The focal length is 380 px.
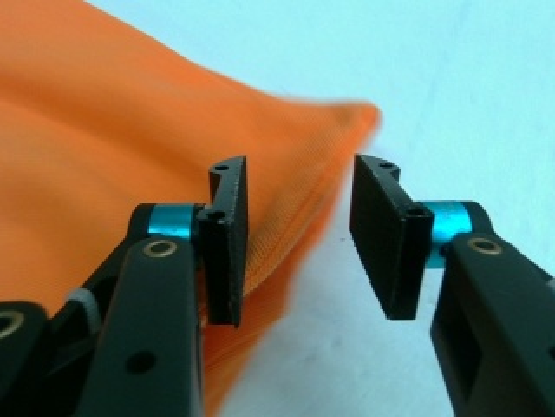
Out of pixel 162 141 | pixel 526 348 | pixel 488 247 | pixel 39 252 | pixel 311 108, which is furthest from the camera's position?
pixel 311 108

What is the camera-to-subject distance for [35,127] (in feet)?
0.486

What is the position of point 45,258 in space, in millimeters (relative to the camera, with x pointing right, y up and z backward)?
(-78, -17, -124)

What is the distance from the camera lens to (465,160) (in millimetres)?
167

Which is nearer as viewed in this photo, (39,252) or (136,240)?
(136,240)

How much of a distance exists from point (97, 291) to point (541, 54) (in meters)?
0.234

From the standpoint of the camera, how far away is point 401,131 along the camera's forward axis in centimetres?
17.1

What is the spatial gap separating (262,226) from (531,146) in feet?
0.433

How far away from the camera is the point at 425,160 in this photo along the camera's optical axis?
16.5cm

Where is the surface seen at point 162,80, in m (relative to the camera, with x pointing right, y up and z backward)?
(-0.050, 0.056, -0.163)

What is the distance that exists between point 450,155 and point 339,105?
54 mm

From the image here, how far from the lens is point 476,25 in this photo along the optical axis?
20.4 cm

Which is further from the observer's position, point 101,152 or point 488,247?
point 101,152

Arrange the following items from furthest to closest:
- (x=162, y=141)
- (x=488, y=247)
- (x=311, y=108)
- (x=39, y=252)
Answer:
(x=311, y=108)
(x=162, y=141)
(x=39, y=252)
(x=488, y=247)

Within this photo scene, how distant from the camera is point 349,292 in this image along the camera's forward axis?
0.456 ft

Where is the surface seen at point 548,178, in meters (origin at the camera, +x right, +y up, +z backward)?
(0.118, 0.013, -0.165)

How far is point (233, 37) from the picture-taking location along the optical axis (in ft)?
0.621

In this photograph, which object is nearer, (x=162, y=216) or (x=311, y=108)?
(x=162, y=216)

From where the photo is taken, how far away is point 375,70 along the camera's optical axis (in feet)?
0.610

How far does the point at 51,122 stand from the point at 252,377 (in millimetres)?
126

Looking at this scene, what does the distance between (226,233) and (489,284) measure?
0.049m

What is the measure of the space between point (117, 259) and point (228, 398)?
0.071 m

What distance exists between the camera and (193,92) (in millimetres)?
162
